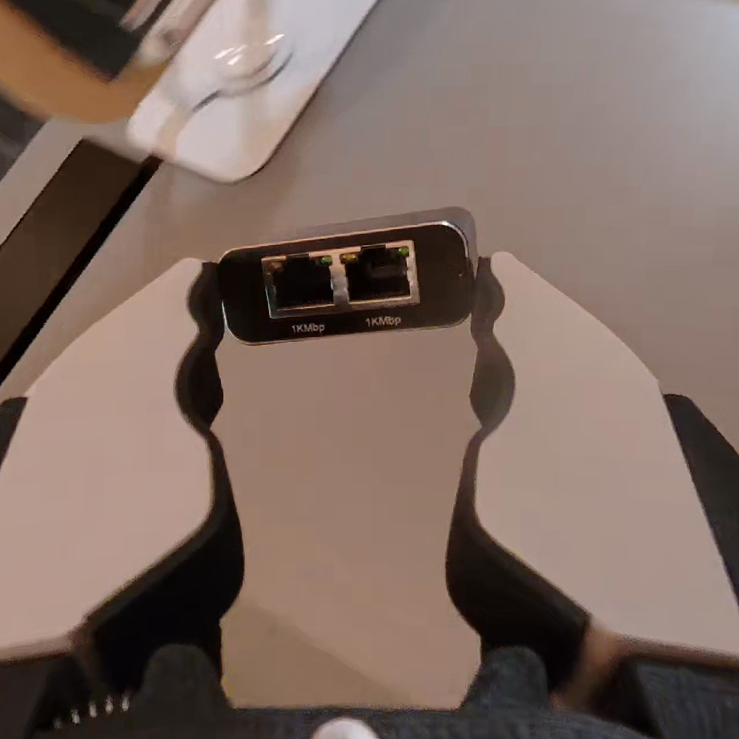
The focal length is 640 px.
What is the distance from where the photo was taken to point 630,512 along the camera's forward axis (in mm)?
77

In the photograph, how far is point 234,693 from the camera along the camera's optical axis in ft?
1.219

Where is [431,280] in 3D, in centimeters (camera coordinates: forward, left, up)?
(13.1, -1.2, 1.9)

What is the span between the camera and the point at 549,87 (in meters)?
0.426

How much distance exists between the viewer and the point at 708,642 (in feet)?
0.213

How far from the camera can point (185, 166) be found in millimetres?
522

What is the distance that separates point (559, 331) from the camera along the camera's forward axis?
4.17 inches

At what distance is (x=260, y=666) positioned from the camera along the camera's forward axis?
1.219ft

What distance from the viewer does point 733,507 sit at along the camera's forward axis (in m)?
0.078

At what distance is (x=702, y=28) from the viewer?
0.399m
